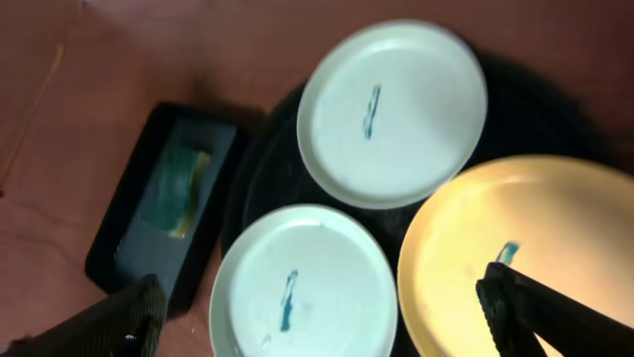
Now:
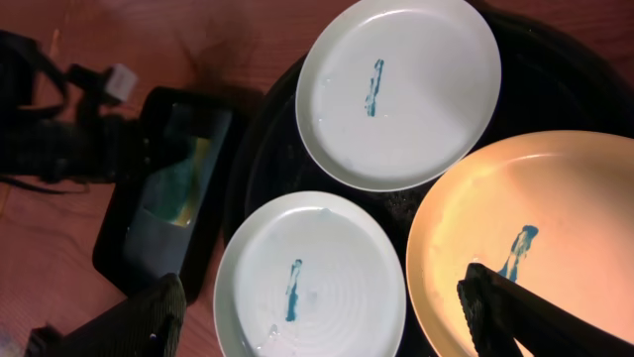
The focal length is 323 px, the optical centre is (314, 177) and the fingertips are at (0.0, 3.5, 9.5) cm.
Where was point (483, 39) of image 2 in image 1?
[470, 71]
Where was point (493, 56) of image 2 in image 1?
[479, 87]
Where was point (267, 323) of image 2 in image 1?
[262, 333]
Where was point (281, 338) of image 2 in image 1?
[275, 348]
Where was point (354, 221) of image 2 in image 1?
[348, 236]
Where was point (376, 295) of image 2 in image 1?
[369, 307]
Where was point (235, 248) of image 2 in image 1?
[233, 258]
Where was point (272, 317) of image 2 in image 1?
[267, 327]
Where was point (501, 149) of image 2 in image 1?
[487, 170]
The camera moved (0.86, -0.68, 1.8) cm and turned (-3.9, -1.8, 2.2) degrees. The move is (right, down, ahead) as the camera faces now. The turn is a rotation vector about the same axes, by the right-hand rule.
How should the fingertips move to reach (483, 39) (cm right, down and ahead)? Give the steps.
Match in image 1: (470, 71)
Lens distortion: small
With the camera's turn undone = (470, 71) rotated by (3.9, 1.8, -2.2) degrees = (482, 38)
Shift in x = 482 - 483 = -1 px, too small to triangulate
Estimated depth: about 25.6 cm
Right of the camera: about 13.6 cm
Down from the camera: about -11.1 cm
From the fingertips = (right, down, depth) - fingertips = (13.6, -11.1, 25.6) - (0.0, 3.5, 9.5) = (13.6, -14.6, 16.1) cm
Would closing now pinch that exact spot? no
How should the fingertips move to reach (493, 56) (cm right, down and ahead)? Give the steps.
Match in image 1: (479, 87)
Lens distortion: small
With the camera's turn undone = (479, 87) rotated by (3.9, 1.8, -2.2) degrees = (492, 54)
Shift in y = 54 - 56 = -2 px, too small to triangulate
Estimated depth: about 25.0 cm
Right of the camera: about 14.1 cm
Down from the camera: about -9.5 cm
From the fingertips = (right, down, depth) - fingertips = (14.1, -9.5, 25.0) - (0.0, 3.5, 9.5) = (14.1, -13.0, 15.5) cm
Would closing now pinch that exact spot? no
